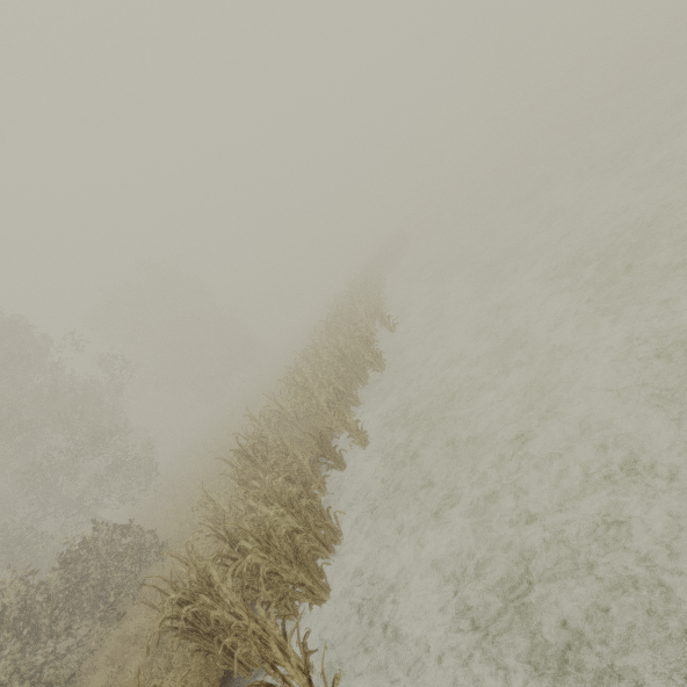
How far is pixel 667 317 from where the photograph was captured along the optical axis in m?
5.66

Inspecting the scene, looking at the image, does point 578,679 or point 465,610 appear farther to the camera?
point 465,610

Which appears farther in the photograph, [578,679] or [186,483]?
[186,483]

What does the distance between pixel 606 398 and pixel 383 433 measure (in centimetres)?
484

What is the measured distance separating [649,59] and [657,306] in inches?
1126

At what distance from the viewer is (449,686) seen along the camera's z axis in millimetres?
3740

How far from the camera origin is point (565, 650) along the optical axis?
3365 millimetres

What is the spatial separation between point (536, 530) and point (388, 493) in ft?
9.71

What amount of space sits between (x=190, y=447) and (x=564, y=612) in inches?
1360

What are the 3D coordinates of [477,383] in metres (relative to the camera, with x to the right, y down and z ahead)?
(2.95, 0.88, 8.11)

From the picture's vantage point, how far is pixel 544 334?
7822 mm

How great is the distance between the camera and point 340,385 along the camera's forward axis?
10.9 m

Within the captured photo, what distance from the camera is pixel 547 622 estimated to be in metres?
3.63

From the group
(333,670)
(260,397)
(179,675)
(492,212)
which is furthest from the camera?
(260,397)

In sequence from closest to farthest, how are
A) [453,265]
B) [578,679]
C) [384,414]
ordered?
[578,679] < [384,414] < [453,265]

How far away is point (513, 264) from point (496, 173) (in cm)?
2677

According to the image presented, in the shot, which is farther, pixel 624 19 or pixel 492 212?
pixel 624 19

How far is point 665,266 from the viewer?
664 cm

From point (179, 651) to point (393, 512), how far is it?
4.46 m

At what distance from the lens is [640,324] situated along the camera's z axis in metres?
5.99

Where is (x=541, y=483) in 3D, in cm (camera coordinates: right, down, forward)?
(268, 189, 498)

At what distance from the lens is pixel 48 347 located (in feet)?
65.1

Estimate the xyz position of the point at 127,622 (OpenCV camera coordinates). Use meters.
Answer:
(-5.40, 6.98, 9.44)
